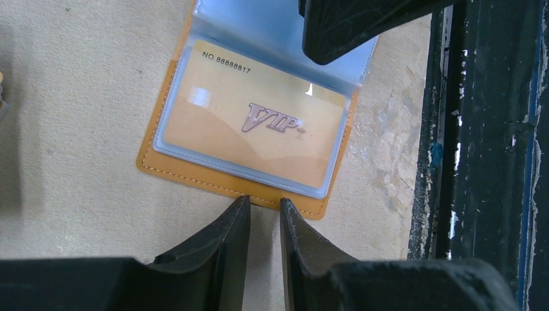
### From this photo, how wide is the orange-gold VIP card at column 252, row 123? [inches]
About 2 inches across.

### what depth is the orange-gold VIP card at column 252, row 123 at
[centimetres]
The orange-gold VIP card at column 252, row 123 sits about 14 centimetres away.

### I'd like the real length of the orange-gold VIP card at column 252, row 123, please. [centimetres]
Looks like 9 centimetres.

